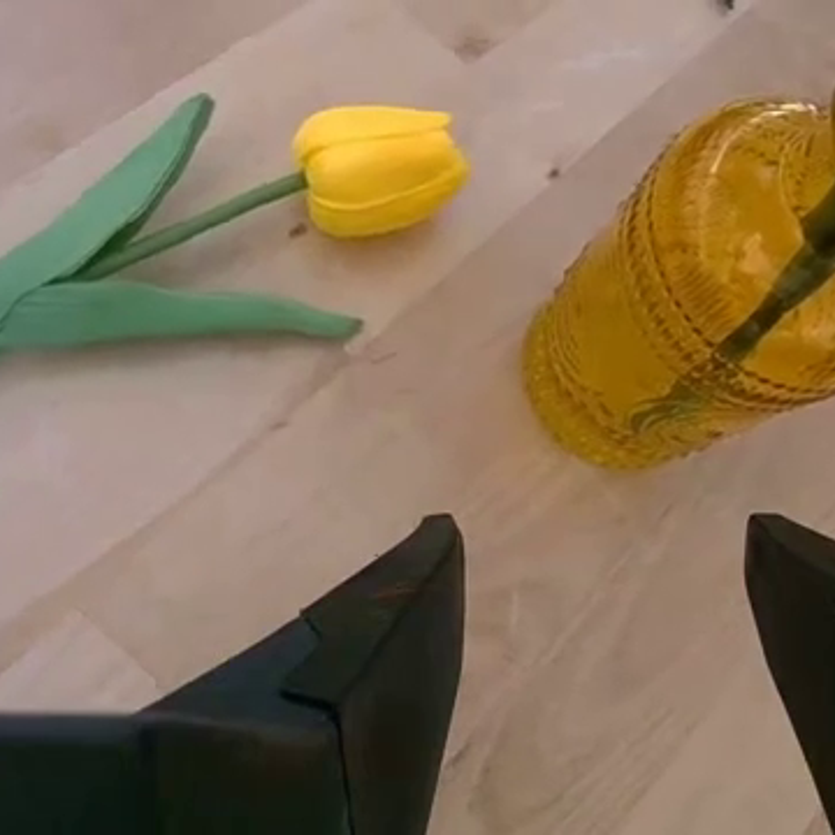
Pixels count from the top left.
Q: What move in the plane perpendicular to the gripper's axis makes the tool tip face the vase @ <736, 305> head-on?
A: 2.8 cm right, then 2.9 cm up
Q: Relative to my fingertips, how far to the side is the green stem @ <179, 233>?
A: 10.2 cm left
Q: sideways and vertical correction to aim the gripper at the yellow tulip @ <379, 158>?
A: 5.0 cm left, then 5.4 cm up
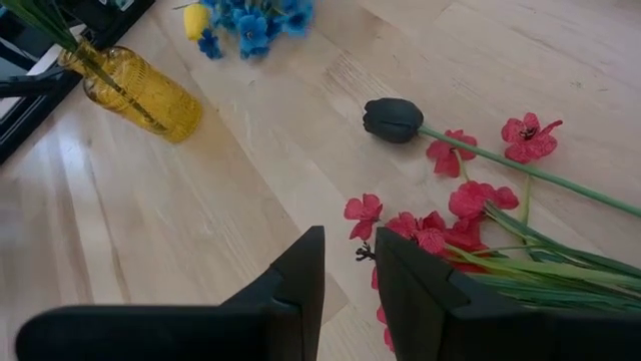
Q: What move in the plane perpendicular to the gripper's axis makes the tool tip face the dark bud @ <393, 118> head-on?
A: 4.2 cm right, then 1.5 cm up
Q: Relative to my fingertips, how far to the side is the green stem @ <537, 173>?
A: 12.9 cm right
Q: sideways and vertical correction to aim the gripper at the blue blossom @ <207, 43>?
A: 15.3 cm left, then 7.7 cm up
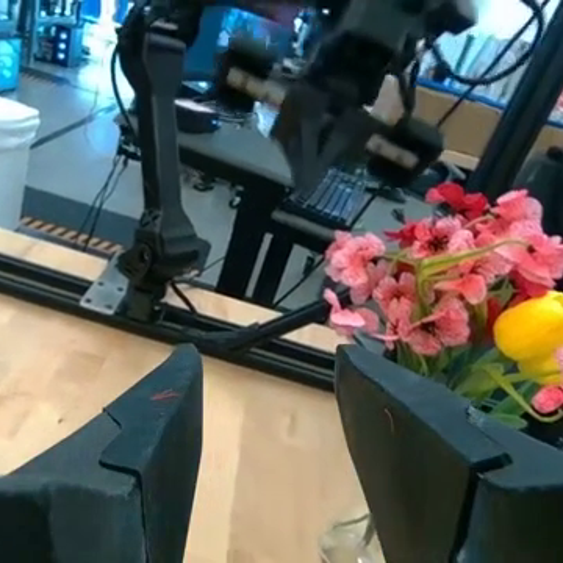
Q: Relative to my fingertips, how far to the side is the yellow tulip @ <534, 326>?
A: 15.7 cm right
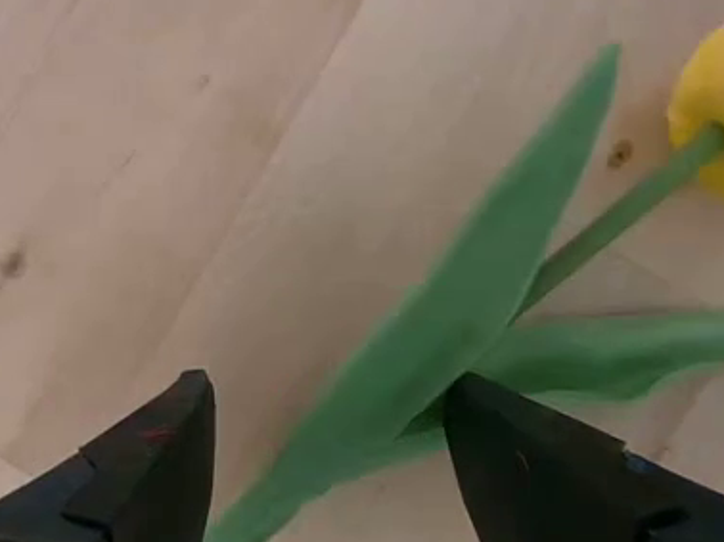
Q: Relative to my fingertips, how far to the side is the green stem @ <711, 142>?
A: 5.6 cm right
